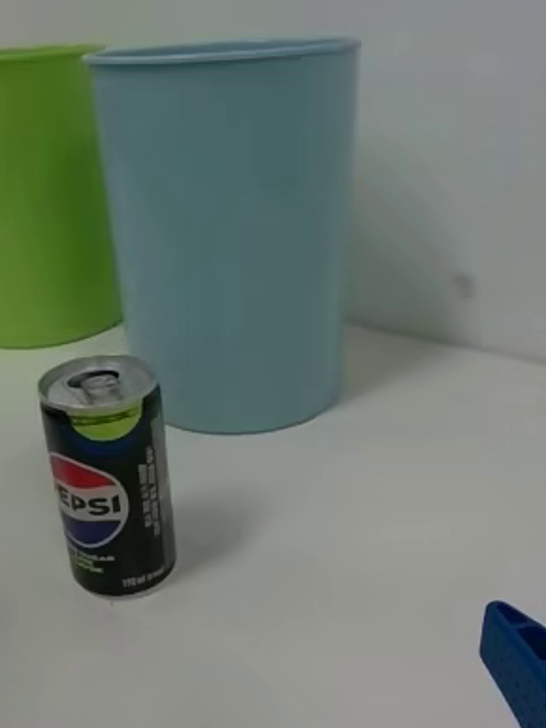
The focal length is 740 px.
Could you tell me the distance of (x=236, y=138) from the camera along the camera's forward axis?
392mm

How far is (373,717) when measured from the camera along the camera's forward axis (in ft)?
0.915

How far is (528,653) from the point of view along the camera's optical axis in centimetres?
12.6

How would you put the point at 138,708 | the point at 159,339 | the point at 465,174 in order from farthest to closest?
the point at 465,174
the point at 159,339
the point at 138,708

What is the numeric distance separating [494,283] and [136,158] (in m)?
0.285

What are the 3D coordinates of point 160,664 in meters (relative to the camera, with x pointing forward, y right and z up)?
(0.300, -0.047, -0.127)

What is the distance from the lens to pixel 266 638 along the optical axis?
316mm

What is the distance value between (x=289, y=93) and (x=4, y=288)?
0.300 meters

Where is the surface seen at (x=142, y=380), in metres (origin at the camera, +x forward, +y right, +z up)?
(0.320, -0.057, -0.008)

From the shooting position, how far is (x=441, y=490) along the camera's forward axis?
41.7 centimetres

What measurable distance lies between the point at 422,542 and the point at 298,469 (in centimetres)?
9.1

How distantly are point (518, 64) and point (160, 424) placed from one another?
351 millimetres

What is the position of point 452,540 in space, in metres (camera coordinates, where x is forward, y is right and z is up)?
(0.377, 0.090, -0.090)

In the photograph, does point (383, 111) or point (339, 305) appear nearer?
point (339, 305)

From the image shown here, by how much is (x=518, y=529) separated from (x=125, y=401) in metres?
0.216

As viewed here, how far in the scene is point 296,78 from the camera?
38.8cm

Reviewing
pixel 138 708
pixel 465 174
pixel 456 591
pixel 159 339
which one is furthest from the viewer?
pixel 465 174

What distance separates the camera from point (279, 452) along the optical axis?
45.3 cm

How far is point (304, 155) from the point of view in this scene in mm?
410

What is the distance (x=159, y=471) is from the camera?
12.78 inches

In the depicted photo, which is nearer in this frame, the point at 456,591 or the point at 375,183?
the point at 456,591

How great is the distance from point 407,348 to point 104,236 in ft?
0.847

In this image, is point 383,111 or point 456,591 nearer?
point 456,591
